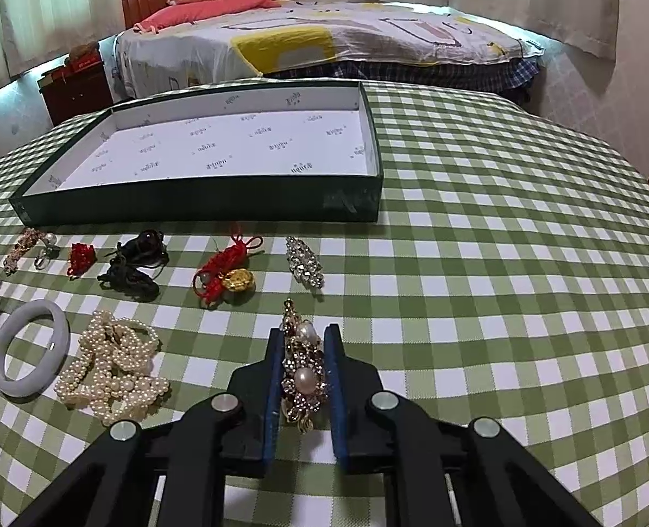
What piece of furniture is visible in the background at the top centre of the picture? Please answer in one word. Bed
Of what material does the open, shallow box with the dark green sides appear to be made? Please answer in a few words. Cardboard or paperboard
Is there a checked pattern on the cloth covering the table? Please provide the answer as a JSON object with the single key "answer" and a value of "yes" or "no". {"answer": "yes"}
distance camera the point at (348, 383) It's about 8.9 cm away.
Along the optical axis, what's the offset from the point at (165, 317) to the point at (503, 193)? It's 7.8 cm deeper.
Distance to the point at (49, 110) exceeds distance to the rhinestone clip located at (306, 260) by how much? I'd say 121.2 cm.
